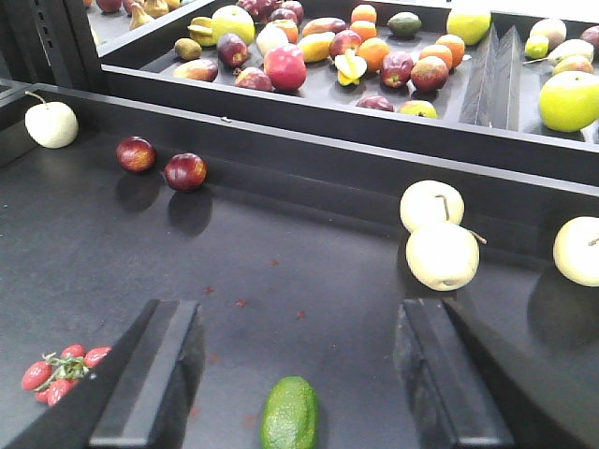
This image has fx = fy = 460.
1. Tell me the distance from the viewpoint to the bumpy green avocado-like fruit @ (x=291, y=413). (in m)
roughly 0.396 m
2. Tell me the distance from the viewpoint to pixel (x=165, y=102). (in m)
roughly 0.937 m
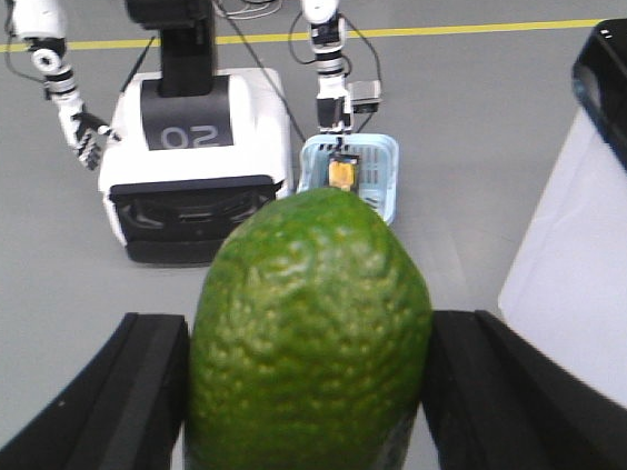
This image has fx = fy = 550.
3. Tell me the distance from the viewpoint to the bumpy dark-green avocado-like fruit @ (x=309, y=340). (in m)
roughly 0.100 m
4. Tell me the distance from the viewpoint to pixel (x=241, y=325). (in m)
roughly 0.103 m
